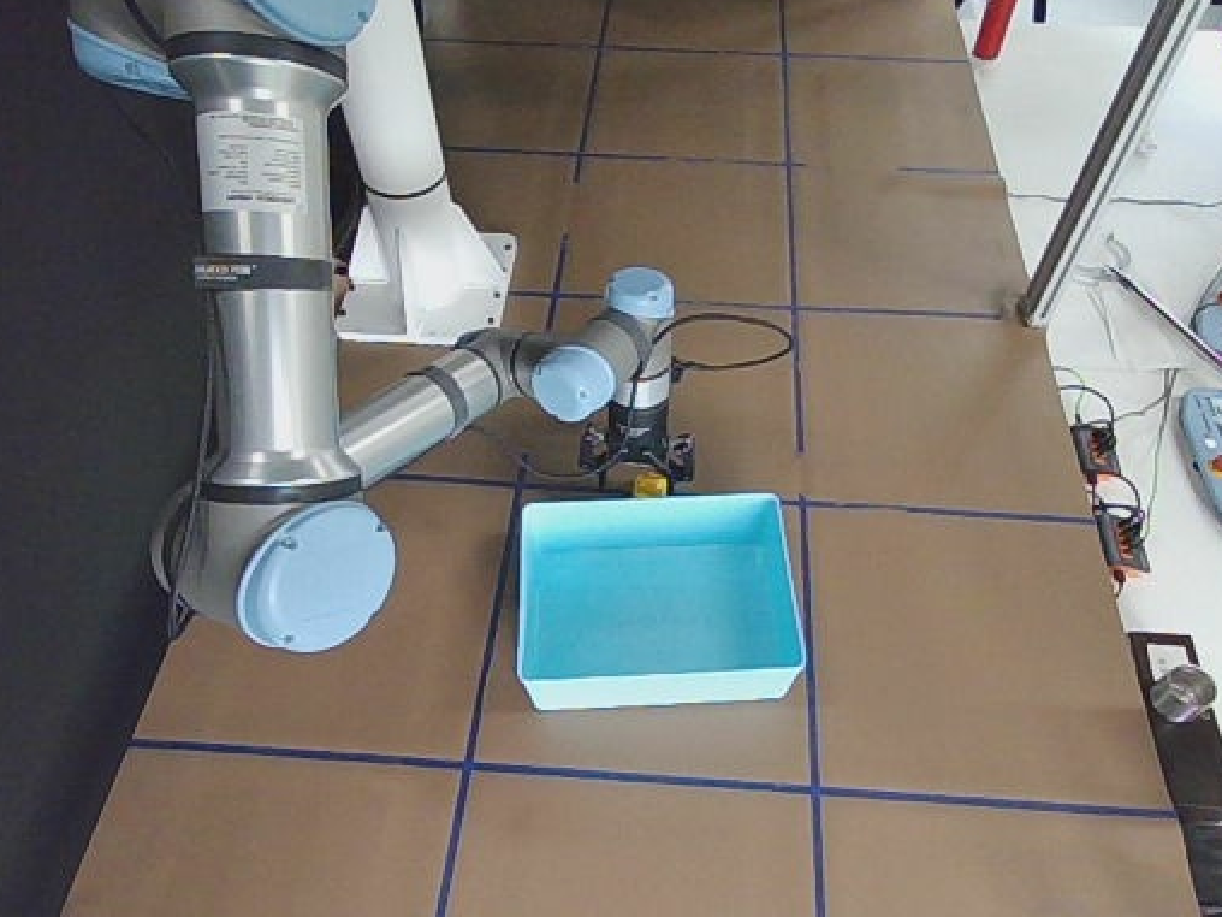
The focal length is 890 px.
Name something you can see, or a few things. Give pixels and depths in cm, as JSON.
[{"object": "black power strip", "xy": [1119, 530], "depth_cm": 128.7}, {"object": "red fire extinguisher", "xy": [989, 39], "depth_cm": 209.4}, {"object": "steel cup", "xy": [1182, 694], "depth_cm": 108.6}]
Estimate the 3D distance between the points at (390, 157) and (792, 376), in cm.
66.3
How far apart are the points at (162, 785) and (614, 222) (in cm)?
113.7
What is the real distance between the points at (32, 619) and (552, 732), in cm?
59.3
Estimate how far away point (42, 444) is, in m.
0.969
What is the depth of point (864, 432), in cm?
131.1
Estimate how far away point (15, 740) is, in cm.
98.8
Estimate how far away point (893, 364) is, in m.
1.391
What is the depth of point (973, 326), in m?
1.445
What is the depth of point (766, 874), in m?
0.956
